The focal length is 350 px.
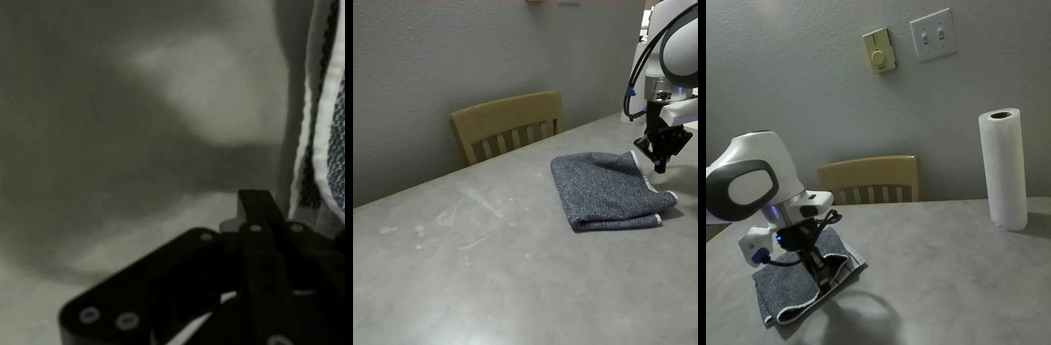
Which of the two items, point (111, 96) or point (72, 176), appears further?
point (72, 176)

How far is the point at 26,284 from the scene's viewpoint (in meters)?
0.264

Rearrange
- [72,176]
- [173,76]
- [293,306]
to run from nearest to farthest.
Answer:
[293,306] → [173,76] → [72,176]

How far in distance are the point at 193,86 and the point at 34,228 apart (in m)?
0.146

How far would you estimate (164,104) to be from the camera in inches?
8.04

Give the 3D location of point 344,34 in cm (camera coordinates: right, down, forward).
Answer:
(8.3, -6.7, 16.6)

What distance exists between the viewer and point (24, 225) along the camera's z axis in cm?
24.8

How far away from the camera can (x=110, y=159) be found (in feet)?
0.725

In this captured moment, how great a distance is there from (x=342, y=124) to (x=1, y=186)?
0.216 metres

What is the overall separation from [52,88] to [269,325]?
0.618ft

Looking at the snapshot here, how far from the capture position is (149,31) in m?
0.194

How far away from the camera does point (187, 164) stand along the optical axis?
0.212m

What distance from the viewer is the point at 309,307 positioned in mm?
88

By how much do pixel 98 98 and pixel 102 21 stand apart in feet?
0.138

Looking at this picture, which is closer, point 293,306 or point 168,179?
point 293,306

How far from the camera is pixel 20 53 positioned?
0.213m

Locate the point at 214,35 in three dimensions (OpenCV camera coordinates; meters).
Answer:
(0.023, -0.073, 0.188)

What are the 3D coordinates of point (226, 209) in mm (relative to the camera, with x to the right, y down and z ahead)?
(34, 23, 216)

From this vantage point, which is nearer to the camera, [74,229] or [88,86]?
[88,86]

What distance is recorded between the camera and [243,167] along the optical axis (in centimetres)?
20.6

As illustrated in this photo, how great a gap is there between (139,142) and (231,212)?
0.071 meters

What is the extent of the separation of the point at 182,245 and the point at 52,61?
0.489ft

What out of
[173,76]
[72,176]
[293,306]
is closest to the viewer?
[293,306]
